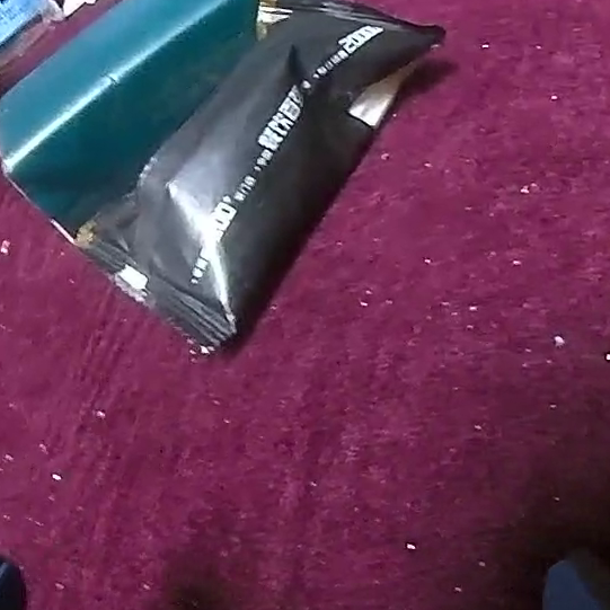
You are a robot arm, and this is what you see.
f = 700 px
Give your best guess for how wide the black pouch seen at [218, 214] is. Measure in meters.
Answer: 0.049
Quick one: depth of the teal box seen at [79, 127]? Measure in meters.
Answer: 0.239
